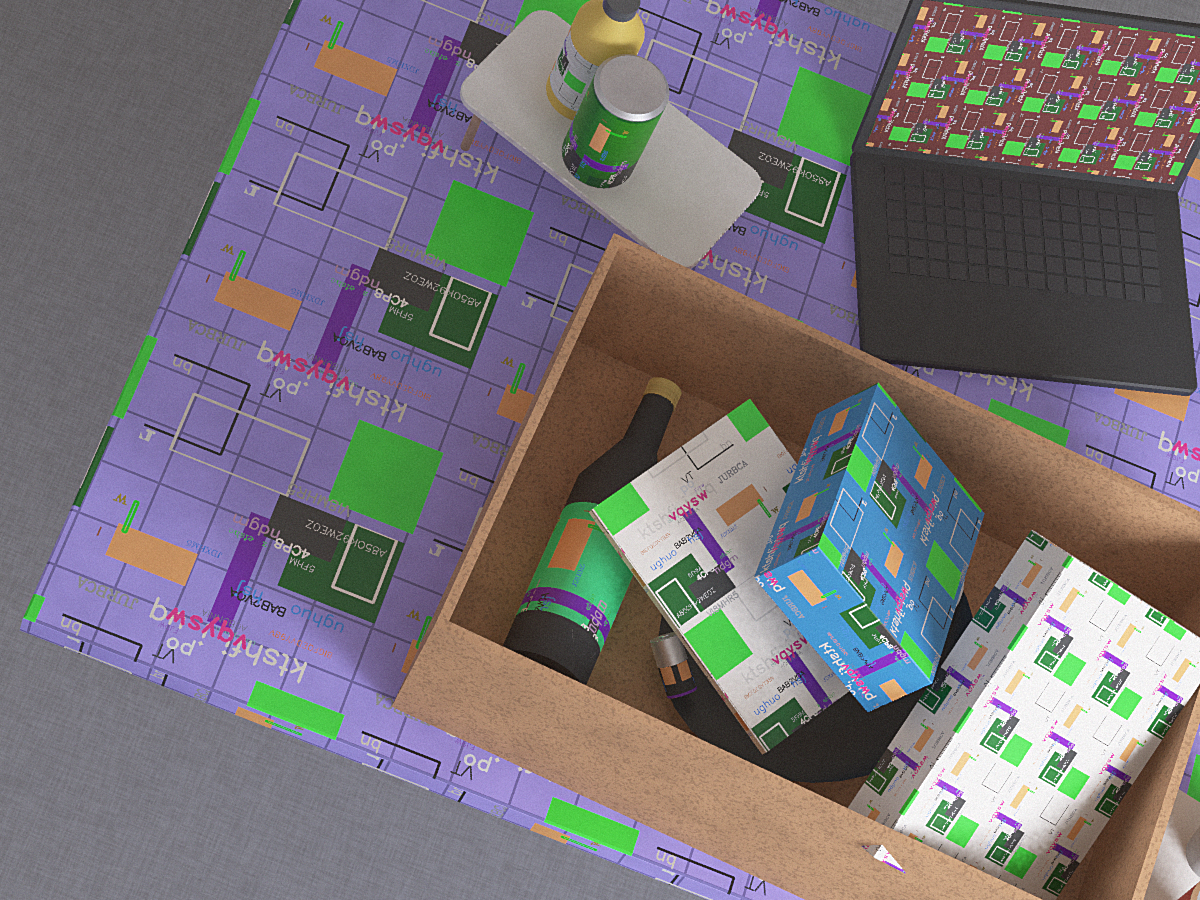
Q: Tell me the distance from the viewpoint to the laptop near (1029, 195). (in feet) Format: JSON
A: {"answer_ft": 10.6}
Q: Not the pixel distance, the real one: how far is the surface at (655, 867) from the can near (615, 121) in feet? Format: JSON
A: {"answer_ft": 2.0}
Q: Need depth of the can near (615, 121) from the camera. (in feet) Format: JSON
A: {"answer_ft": 9.7}
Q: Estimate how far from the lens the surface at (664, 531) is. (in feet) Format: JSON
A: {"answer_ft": 9.4}
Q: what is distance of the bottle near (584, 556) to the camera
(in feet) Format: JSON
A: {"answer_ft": 9.5}
